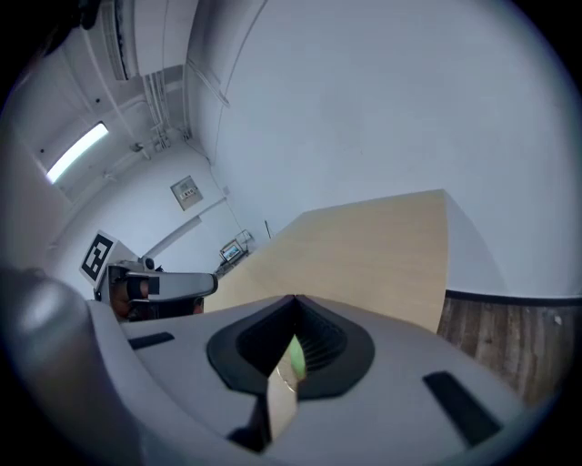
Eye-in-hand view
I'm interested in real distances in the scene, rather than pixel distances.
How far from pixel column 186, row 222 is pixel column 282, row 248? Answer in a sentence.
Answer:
They're about 2.59 metres apart.
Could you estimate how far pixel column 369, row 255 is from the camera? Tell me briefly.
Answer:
Looks like 0.37 metres.
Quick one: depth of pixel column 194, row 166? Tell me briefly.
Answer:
Maybe 2.30 metres.
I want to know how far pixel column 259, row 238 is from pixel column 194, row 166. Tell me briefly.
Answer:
Around 2.05 metres.
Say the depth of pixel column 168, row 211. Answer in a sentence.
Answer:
It's about 2.12 metres away.
